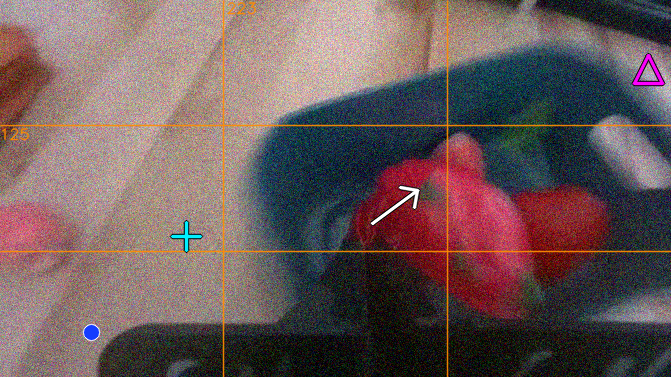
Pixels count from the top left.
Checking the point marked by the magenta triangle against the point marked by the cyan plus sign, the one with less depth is the point marked by the cyan plus sign.
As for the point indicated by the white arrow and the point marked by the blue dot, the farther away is the point marked by the blue dot.
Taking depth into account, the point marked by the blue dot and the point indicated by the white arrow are 0.14 m apart.
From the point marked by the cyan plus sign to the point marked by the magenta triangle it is 0.40 m.
